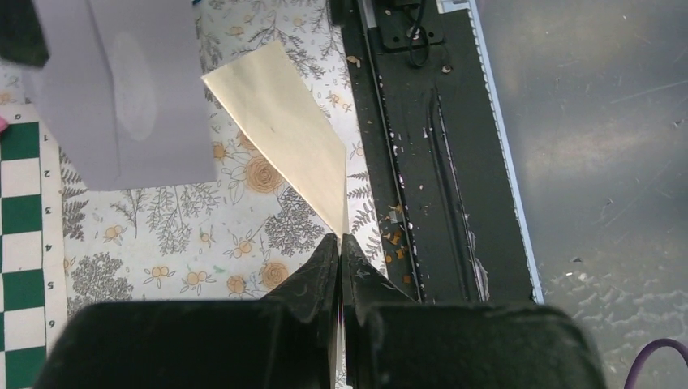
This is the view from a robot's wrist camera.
> how far is the spot at pixel <90, 267> from the spot at pixel <143, 32> in real life
Use inches. Round it.
9
> Am I right that the spot at pixel <359, 264> is closer to the camera than the spot at pixel <472, 53>, or not? Answer yes or no.
Yes.
> Find the depth of the spot at pixel <47, 111>. Use inches. Round it.
13
> What's the depth of the spot at pixel <494, 222> in this frame, in inches? Round it.
15
> How far off is the spot at pixel <457, 207> from the spot at pixel <472, 53>, in inches? Round it.
7
